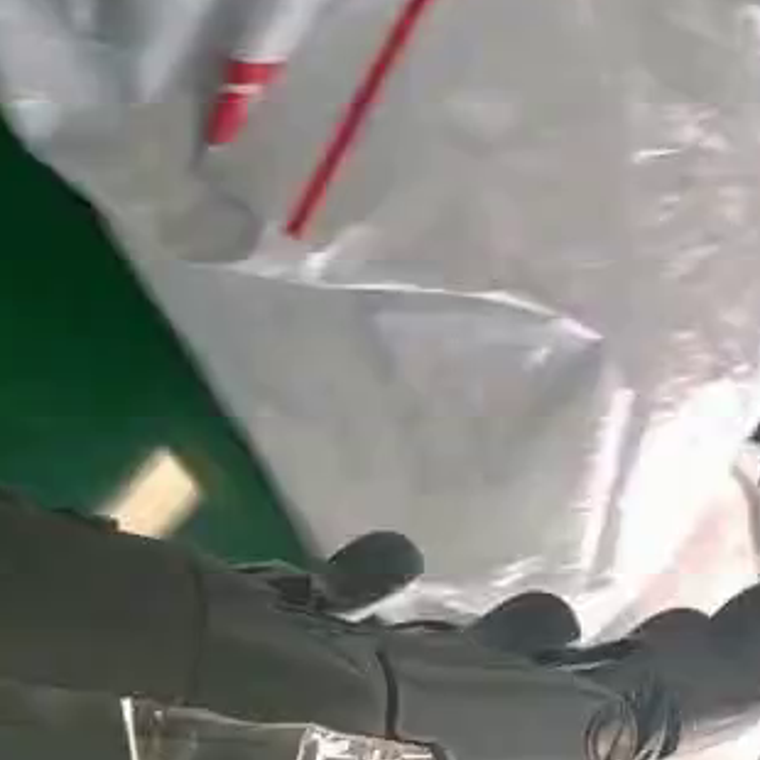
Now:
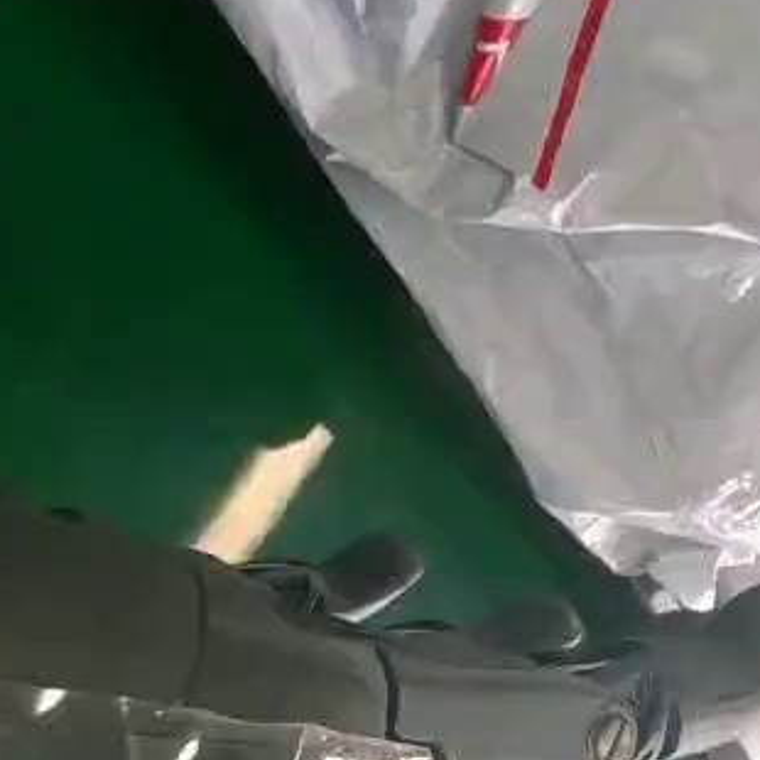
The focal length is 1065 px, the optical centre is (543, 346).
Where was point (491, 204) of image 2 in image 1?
[241, 249]
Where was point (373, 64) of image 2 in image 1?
[105, 92]
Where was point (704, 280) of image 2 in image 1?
[494, 347]
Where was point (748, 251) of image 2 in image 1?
[537, 321]
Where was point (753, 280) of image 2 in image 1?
[549, 351]
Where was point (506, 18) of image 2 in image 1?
[256, 60]
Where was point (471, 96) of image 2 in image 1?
[218, 136]
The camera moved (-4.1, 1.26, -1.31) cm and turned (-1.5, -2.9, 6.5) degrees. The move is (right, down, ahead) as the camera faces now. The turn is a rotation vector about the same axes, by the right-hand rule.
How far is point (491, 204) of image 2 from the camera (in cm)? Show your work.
In image 1: (241, 249)
Lens distortion: small
Without the rotation = (241, 249) rotated by (1.5, 2.9, -6.5) degrees = (287, 254)
Shift in x = 287 - 491 = -204 px
Pixels from centre = 287 - 543 = -256 px
Depth = (focal length * move right - pixels from centre * move ahead) / shift = (1065 * (-4.1) - (-256) * (-1.31)) / (-204) = (-4366.5 - 335.36) / (-204) = -4701.86 / (-204) = 23.0 cm
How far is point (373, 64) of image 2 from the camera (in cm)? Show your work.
In image 1: (105, 92)
Lens distortion: small
Without the rotation = (105, 92) rotated by (1.5, 2.9, -6.5) degrees = (137, 115)
Shift in x = 137 - 373 = -236 px
Pixels from centre = 137 - 543 = -406 px
Depth = (focal length * move right - pixels from centre * move ahead) / shift = (1065 * (-4.1) - (-406) * (-1.31)) / (-236) = (-4366.5 - 531.86) / (-236) = -4898.36 / (-236) = 20.8 cm
